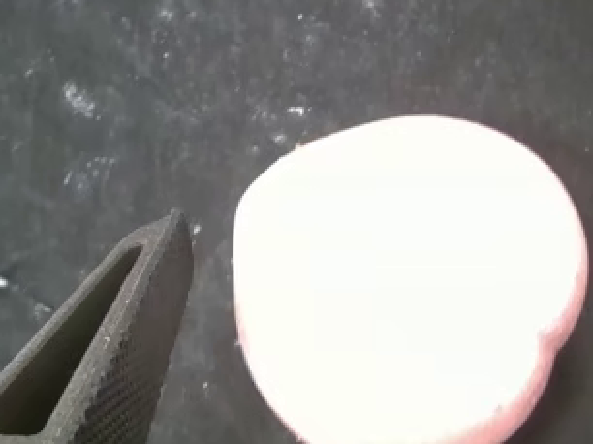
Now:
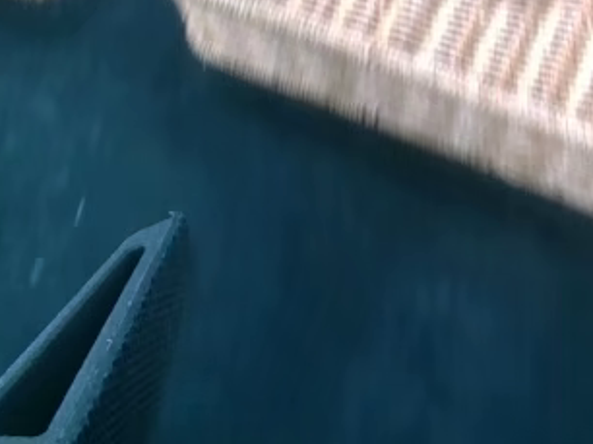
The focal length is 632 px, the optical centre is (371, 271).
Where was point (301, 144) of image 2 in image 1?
out of view
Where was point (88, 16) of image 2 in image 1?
out of view
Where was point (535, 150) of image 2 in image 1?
out of view
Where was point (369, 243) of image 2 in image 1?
out of view
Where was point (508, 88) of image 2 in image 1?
out of view
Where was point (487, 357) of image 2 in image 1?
out of view
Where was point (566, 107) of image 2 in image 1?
out of view
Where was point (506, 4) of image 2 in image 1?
out of view
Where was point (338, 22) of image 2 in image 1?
out of view
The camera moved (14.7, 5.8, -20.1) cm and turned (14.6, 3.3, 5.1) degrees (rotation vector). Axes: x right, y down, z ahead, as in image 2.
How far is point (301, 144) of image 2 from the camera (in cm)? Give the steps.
Match in image 1: out of view, so can't triangulate
Depth by eye ≈ 35.2 cm
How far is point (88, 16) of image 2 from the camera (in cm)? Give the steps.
Match in image 1: out of view, so can't triangulate
Depth by eye ≈ 38.2 cm
